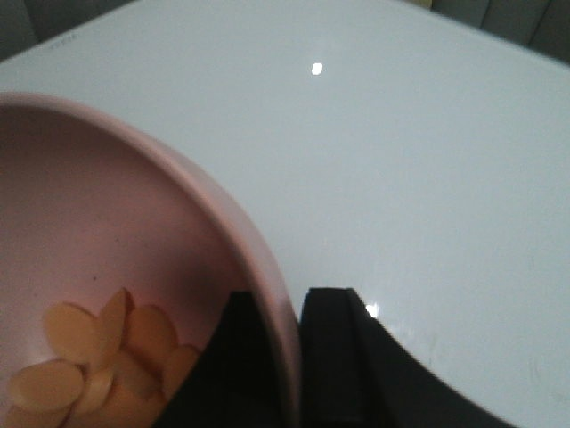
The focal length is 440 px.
> Kindly provide the distance between the spot at pixel (x=388, y=61) and the spot at pixel (x=546, y=14). Report lengths in meters. No need to be exact.
roughly 0.62 m
> how far is the spot at pixel (x=131, y=79) from the spot at pixel (x=563, y=24) in real life
Report lengths in meters. No need to be exact.
0.89 m or so.
> Tell which is farther away: the spot at pixel (x=269, y=365) or the spot at pixel (x=546, y=14).
That's the spot at pixel (x=546, y=14).
> Of the spot at pixel (x=131, y=79) and the spot at pixel (x=403, y=292), which has the smaller depth?
The nearer one is the spot at pixel (x=403, y=292).
